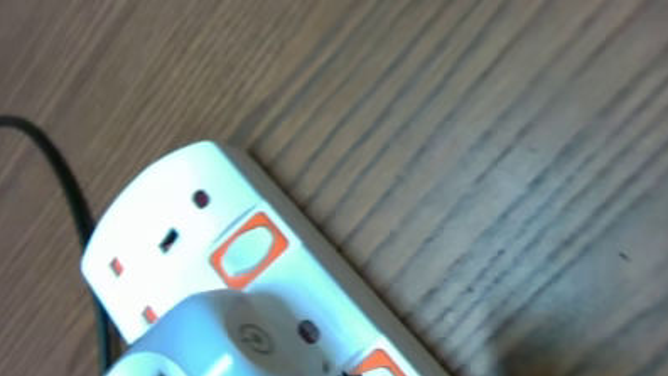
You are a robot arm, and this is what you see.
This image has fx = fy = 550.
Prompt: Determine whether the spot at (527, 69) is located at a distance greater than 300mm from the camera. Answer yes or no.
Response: no

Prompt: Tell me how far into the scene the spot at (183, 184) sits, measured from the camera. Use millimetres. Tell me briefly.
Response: In this image, the depth of the spot at (183, 184) is roughly 178mm.

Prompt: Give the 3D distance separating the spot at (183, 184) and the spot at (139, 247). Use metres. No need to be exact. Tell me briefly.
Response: Going straight from the spot at (183, 184) to the spot at (139, 247) covers 0.03m.

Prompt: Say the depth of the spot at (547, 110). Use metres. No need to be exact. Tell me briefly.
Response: From where the picture was taken, the spot at (547, 110) is about 0.15m away.

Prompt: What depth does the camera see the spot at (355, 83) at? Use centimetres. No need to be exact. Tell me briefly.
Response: The range from the camera to the spot at (355, 83) is 18cm.

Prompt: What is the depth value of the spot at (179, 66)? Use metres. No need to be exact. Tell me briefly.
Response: The spot at (179, 66) appears at a camera distance of 0.22m.

